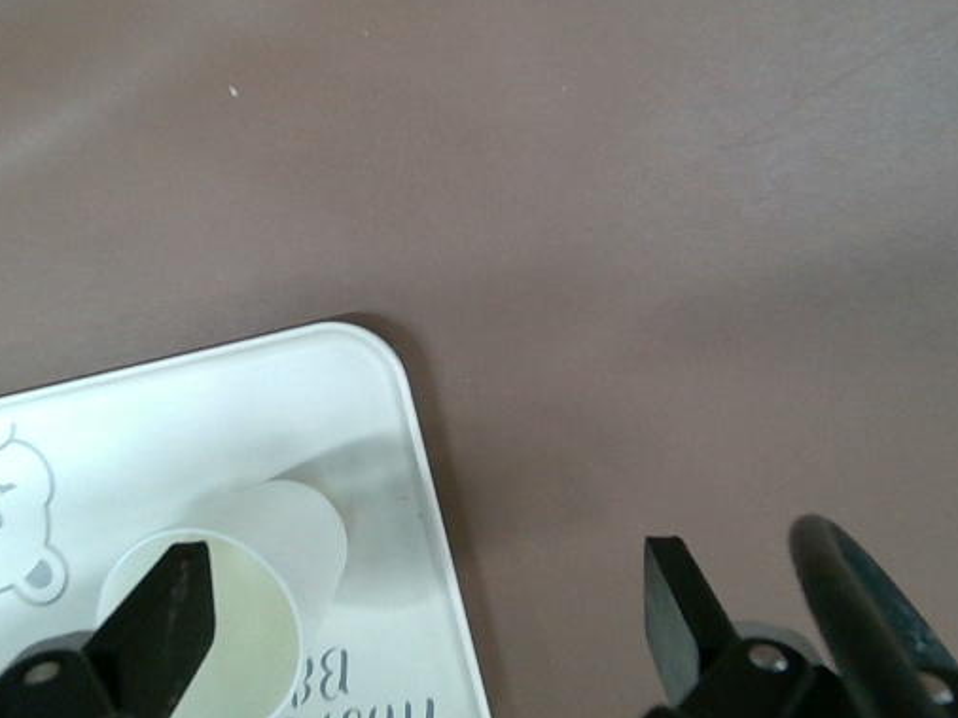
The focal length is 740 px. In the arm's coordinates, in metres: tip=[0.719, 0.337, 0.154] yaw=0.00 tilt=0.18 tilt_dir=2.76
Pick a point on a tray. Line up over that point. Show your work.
Tray: pixel (6, 502)
Where the gripper would land: (506, 403)
Error right in the image ~ -0.243 m
Error up in the image ~ -0.053 m
Image right, in the arm's axes = (cos(yaw), sin(yaw)) = (cos(0.00), sin(0.00)) = (1.000, 0.000)
Image up, in the arm's axes = (-sin(yaw), cos(yaw)) = (0.000, 1.000)
Move = error right * image right + error up * image up = -0.243 * (1.000, 0.000) + (-0.053) * (0.000, 1.000) = (-0.243, -0.053) m
New position = tip + move = (0.719, 0.337) + (-0.243, -0.053) = (0.476, 0.284) m
Distance to move = sqrt((-0.243)**2 + (-0.053)**2) = 0.249 m
Lined up before the move (within 0.02 m)? 0.249 >= 0.02, so no
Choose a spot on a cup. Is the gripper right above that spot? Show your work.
Cup: pixel (275, 535)
Where the gripper would land: (506, 403)
Error right in the image ~ -0.079 m
Error up in the image ~ -0.038 m
Image right, in the arm's axes = (cos(yaw), sin(yaw)) = (cos(0.00), sin(0.00)) = (1.000, 0.000)
Image up, in the arm's axes = (-sin(yaw), cos(yaw)) = (0.000, 1.000)
Move = error right * image right + error up * image up = -0.079 * (1.000, 0.000) + (-0.038) * (0.000, 1.000) = (-0.079, -0.038) m
New position = tip + move = (0.719, 0.337) + (-0.079, -0.038) = (0.640, 0.299) m
Distance to move = sqrt((-0.079)**2 + (-0.038)**2) = 0.088 m
Lined up (within 0.02 m)? 0.088 >= 0.02, so no
